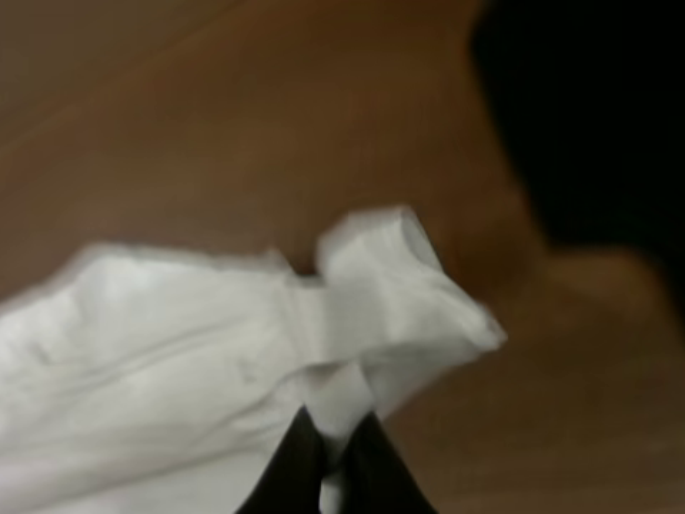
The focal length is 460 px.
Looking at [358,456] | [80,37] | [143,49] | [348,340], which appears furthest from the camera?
[143,49]

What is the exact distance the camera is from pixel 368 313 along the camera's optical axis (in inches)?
13.96

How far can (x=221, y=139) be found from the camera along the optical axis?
0.432 m

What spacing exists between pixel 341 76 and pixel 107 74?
274mm

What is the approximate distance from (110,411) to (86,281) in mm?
128

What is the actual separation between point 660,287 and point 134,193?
0.449 m

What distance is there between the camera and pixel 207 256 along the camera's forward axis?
41.7 centimetres

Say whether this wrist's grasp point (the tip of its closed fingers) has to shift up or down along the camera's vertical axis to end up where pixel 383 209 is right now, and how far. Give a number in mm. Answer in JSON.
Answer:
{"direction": "up", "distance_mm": 73}

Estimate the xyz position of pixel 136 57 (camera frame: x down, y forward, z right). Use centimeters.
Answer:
(-21.1, 48.7, -21.8)

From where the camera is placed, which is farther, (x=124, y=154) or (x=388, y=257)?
(x=124, y=154)

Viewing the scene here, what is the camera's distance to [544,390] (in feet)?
1.015

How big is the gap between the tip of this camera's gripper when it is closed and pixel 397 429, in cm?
26.2

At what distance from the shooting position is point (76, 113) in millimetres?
504

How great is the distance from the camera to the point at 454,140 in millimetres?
358

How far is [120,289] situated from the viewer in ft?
1.443

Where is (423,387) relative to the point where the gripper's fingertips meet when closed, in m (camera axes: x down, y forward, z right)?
(0.060, 0.241, 0.059)

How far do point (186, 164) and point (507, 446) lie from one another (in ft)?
1.190

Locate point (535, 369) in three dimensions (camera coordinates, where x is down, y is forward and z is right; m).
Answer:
(0.076, 0.313, 0.132)

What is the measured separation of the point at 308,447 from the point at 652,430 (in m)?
0.303

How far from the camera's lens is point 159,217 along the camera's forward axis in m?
0.442

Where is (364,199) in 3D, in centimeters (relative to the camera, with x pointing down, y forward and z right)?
(-4.7, 37.5, 1.8)

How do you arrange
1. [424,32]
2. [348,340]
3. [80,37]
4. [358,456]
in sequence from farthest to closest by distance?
[80,37] → [424,32] → [348,340] → [358,456]

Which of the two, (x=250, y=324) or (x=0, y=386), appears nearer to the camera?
(x=250, y=324)

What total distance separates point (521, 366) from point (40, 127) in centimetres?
55.3

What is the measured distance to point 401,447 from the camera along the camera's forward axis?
0.334 m

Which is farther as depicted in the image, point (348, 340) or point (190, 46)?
point (190, 46)

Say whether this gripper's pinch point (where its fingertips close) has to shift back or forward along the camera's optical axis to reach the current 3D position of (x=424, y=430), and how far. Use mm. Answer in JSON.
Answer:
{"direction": "forward", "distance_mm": 236}
